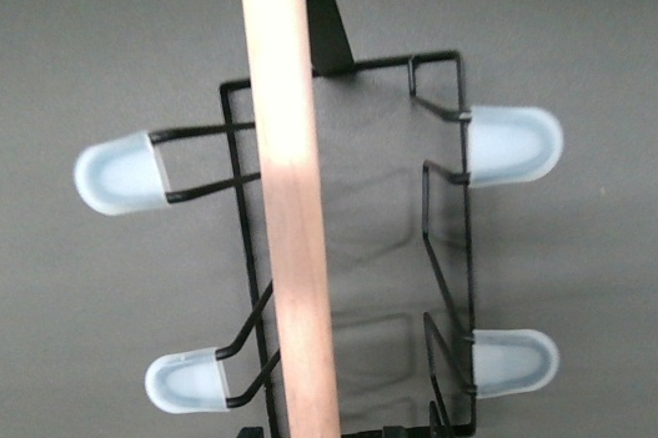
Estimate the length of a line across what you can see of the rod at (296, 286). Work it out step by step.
Real size: about 1.3 cm
Edge pixels: (274, 288), (328, 284)
Apparent size = sqrt((328 - 274)^2 + (288 - 284)^2) = 54 px
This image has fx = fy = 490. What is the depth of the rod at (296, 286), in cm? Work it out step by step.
Distance = focal length * real size / apparent size = 490 * 1.3 / 54 = 11.8 cm
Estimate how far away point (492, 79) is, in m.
0.262
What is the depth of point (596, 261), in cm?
28.3
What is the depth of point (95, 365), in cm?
31.9
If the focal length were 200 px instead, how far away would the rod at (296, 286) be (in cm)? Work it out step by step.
Distance = focal length * real size / apparent size = 200 * 1.3 / 54 = 4.8 cm
